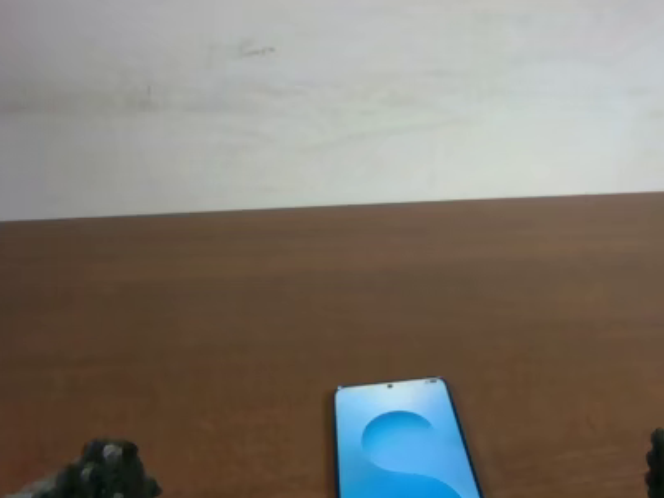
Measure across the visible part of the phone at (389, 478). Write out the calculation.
True size ≈ 7.5 cm
Endpoints: (338, 481), (475, 475)
Apparent size = √((475 − 338)² + (481 − 475)²) = 137 px
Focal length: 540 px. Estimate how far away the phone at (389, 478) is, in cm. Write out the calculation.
Distance from the camera = focal length × true size / apparent size = 540 × 7.5 / 137 = 29.6 cm
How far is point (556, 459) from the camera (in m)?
0.31
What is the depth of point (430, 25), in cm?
54.5
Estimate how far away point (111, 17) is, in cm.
50.7
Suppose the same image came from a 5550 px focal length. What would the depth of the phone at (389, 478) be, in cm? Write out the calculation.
Distance from the camera = focal length × true size / apparent size = 5550 × 7.5 / 137 = 303.8 cm
